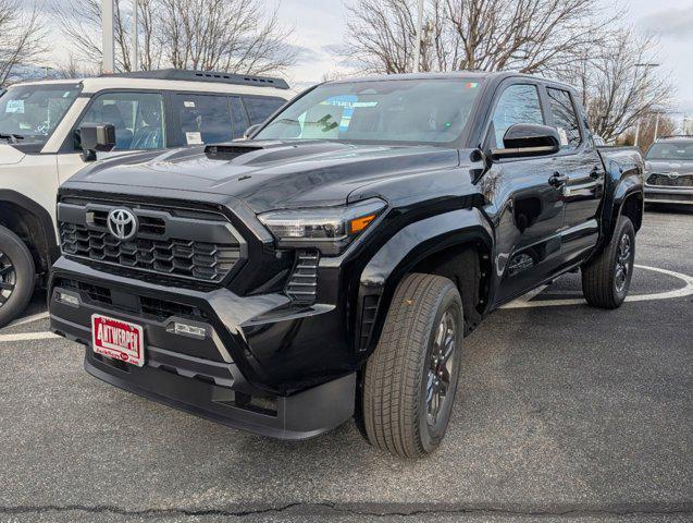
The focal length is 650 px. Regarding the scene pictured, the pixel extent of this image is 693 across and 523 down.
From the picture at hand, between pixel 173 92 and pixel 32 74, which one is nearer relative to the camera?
pixel 173 92

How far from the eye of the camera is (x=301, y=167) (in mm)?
2643

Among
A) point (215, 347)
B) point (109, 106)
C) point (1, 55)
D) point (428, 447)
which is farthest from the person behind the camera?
point (1, 55)

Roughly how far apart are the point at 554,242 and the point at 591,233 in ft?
2.65

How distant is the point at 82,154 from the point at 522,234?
3452 mm

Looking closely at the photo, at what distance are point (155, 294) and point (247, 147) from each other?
3.46 feet

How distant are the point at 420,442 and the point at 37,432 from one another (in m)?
1.82

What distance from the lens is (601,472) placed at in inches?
112

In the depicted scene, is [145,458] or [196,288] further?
[145,458]

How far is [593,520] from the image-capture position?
2.50 metres

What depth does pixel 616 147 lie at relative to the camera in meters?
5.54

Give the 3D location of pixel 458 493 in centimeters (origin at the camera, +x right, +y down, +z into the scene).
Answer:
(46, 95, 267)

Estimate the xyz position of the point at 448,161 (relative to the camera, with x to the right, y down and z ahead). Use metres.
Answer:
(0.50, -0.48, 3.16)

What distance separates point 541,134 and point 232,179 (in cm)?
170

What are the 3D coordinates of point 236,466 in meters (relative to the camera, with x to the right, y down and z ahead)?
(-0.48, 0.89, 2.83)

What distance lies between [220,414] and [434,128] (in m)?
1.93

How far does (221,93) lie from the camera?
6.38m

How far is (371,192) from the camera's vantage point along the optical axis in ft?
8.30

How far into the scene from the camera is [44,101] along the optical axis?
17.9 feet

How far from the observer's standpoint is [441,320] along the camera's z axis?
2828 mm

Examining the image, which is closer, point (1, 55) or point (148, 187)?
point (148, 187)

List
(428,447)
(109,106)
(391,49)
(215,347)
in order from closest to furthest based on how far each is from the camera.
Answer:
(215,347) → (428,447) → (109,106) → (391,49)

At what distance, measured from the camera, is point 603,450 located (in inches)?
120
